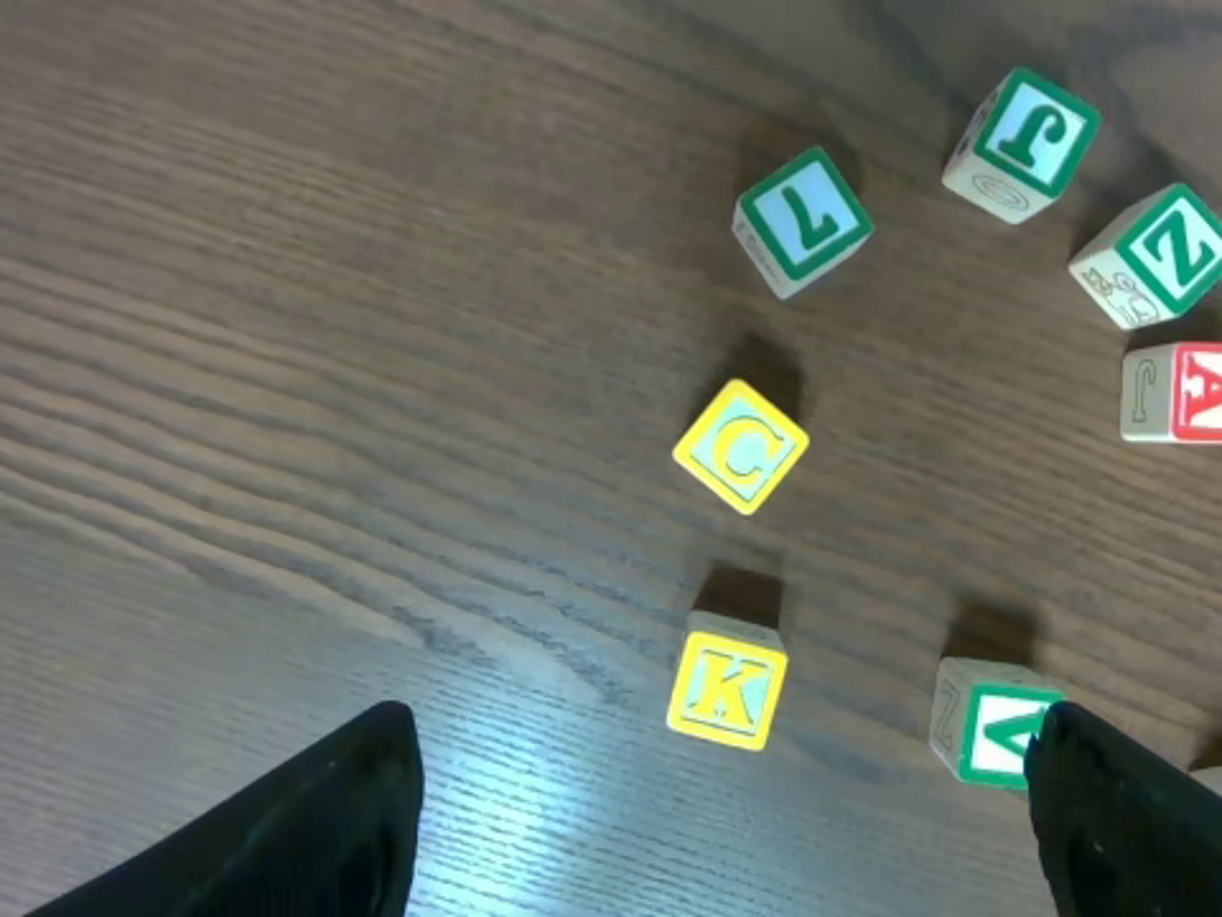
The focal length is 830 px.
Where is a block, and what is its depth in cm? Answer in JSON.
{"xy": [1032, 131], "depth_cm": 24.3}
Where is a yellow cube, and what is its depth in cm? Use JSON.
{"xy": [744, 444], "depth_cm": 24.1}
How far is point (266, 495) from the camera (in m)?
0.27
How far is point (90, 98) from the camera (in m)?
0.26
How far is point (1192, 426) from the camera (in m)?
0.25
